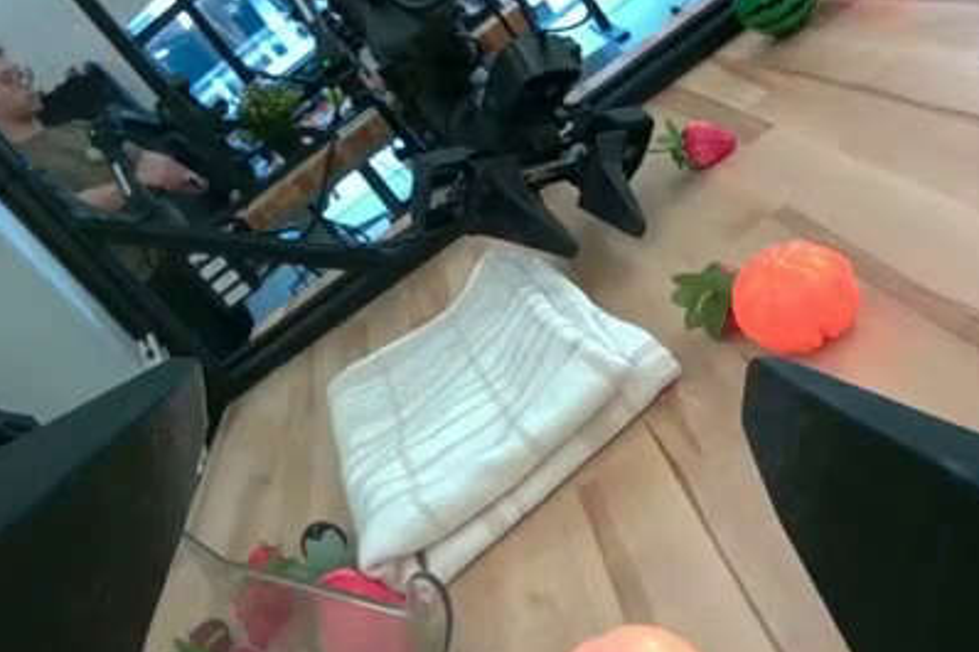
Q: Could you estimate how far the white checked cloth at (493, 397) is from the fingertips of the gripper?
A: Around 13.4 inches.
